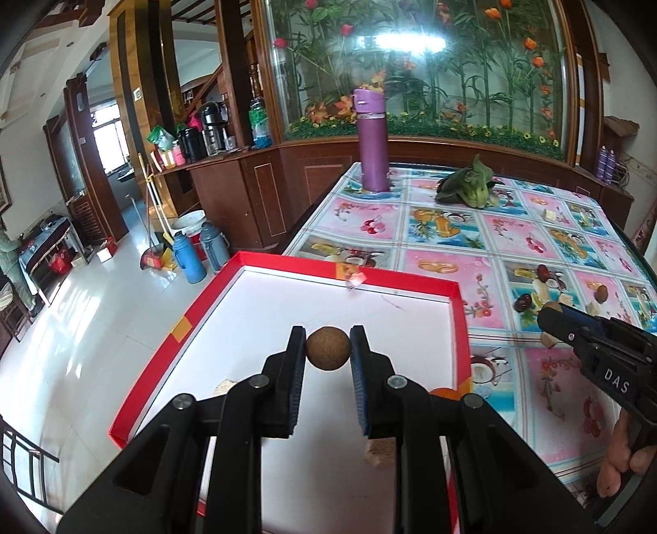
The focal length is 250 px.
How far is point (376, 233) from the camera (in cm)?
38.4
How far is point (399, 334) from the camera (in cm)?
22.7
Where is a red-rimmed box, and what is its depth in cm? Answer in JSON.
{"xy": [458, 314], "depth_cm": 21.7}
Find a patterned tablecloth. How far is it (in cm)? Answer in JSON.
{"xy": [443, 242], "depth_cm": 34.5}
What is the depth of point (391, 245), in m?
0.35
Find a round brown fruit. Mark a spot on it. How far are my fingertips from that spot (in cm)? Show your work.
Where the fingertips would meet: pixel (325, 336), depth ~ 13.1 cm
Round brown fruit: pixel (327, 349), depth ~ 10.6 cm
Forward = object depth - fingertip depth = 10.6 - 13.1 = -2.5 cm
Right of the fingertips ~ 0.1 cm
Down from the fingertips ~ -0.1 cm
Straight-line distance = sqrt(forward**2 + right**2 + down**2) = sqrt((-2.5)**2 + 0.1**2 + (-0.1)**2) = 2.5 cm
